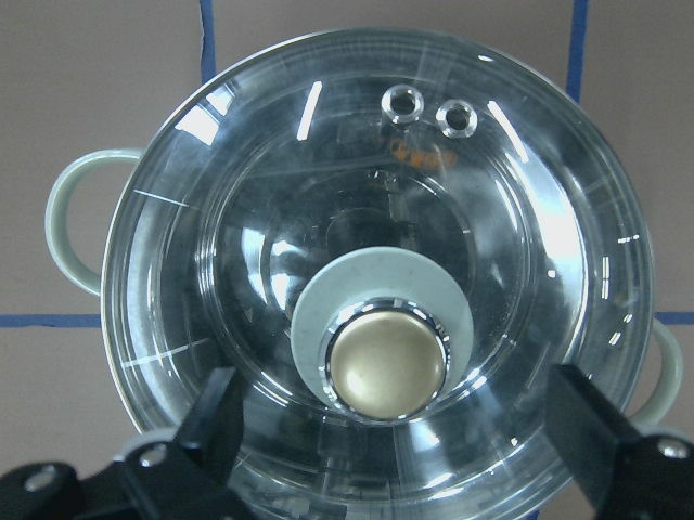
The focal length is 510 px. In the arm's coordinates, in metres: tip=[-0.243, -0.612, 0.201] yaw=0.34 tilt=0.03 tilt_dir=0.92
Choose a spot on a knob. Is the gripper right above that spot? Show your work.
Knob: pixel (388, 362)
Where the gripper would land: (391, 379)
Gap right in the picture: about 0.000 m
Gap up in the picture: about 0.005 m
Picture right, in the arm's axes = (cos(yaw), sin(yaw)) = (cos(0.34), sin(0.34)) = (0.943, 0.333)
Picture up, in the arm's axes = (-sin(yaw), cos(yaw)) = (-0.333, 0.943)
Move = gap right * picture right + gap up * picture up = 0.000 * (0.943, 0.333) + 0.005 * (-0.333, 0.943) = (-0.002, 0.005) m
New position = tip + move = (-0.243, -0.612) + (-0.002, 0.005) = (-0.245, -0.607) m
Distance to move = sqrt((-0.002)^2 + 0.005^2) = 0.005 m
Lined up (within 0.02 m)? 0.005 < 0.02, so yes
